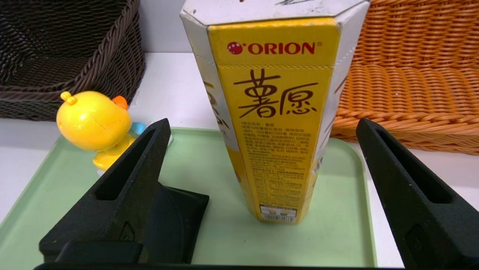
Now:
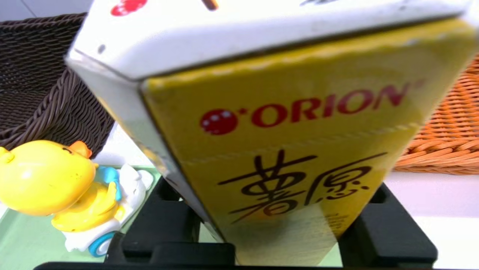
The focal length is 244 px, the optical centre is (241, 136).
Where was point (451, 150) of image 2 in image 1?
[416, 120]
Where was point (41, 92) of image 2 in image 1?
[70, 59]
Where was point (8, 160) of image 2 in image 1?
[73, 102]
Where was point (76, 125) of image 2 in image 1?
[109, 87]
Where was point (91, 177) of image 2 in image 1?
[128, 125]
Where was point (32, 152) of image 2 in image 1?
[89, 98]
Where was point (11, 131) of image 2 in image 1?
[63, 84]
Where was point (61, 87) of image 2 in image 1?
[102, 52]
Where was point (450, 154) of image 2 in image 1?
[415, 124]
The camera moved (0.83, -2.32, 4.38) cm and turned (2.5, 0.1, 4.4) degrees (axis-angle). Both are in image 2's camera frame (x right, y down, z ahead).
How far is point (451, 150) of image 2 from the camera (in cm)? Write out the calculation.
Match in image 1: (416, 120)
Lens distortion: small
With the camera's turn undone = (416, 120) rotated by (-2.5, -0.1, -4.4) degrees = (413, 117)
Shift in x = 413 - 451 = -38 px
Pixels from centre = 413 - 241 = 172 px
Depth = (focal length × move right - pixels from centre × move ahead) / shift = (244 × 0.83 - 172 × 4.38) / (-38) = (202.52 - 753.36) / (-38) = -550.84 / (-38) = 14.5 cm
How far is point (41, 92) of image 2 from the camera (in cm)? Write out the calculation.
Match in image 1: (70, 59)
Lens distortion: small
With the camera's turn undone = (70, 59) rotated by (-2.5, -0.1, -4.4) degrees = (66, 84)
Shift in x = 66 - 41 = 25 px
Pixels from centre = 66 - 241 = -175 px
Depth = (focal length × move right - pixels from centre × move ahead) / shift = (244 × 0.83 - (-175) × 4.38) / 25 = (202.52 - (-766.5)) / 25 = 969.02 / 25 = 38.8 cm
